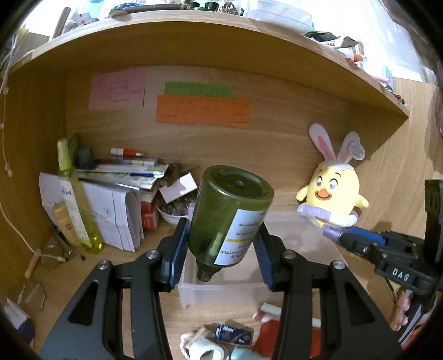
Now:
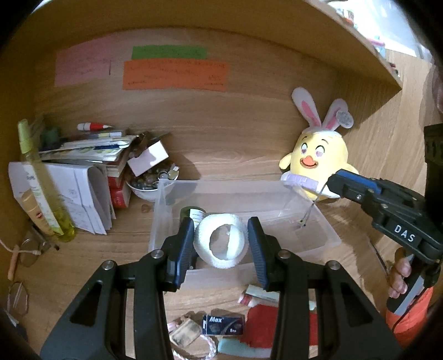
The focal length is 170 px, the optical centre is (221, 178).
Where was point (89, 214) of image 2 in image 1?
[121, 232]
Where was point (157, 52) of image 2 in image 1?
[187, 89]
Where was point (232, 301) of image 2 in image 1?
[247, 316]
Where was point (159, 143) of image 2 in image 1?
[190, 175]
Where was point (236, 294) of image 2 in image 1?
[251, 310]
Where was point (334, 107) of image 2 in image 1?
[347, 140]
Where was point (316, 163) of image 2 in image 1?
[330, 195]
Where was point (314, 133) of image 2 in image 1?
[328, 167]
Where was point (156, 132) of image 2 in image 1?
[186, 164]
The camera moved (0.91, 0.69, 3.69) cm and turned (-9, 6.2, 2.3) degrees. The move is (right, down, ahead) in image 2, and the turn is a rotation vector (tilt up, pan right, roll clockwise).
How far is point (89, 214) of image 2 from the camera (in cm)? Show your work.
Same point in image 1: (121, 232)
Lens distortion: too large to triangulate
Depth by eye ≈ 20.4 cm
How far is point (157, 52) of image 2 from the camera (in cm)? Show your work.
Same point in image 1: (187, 89)
Lens distortion: too large to triangulate
Depth by eye ≈ 23.7 cm
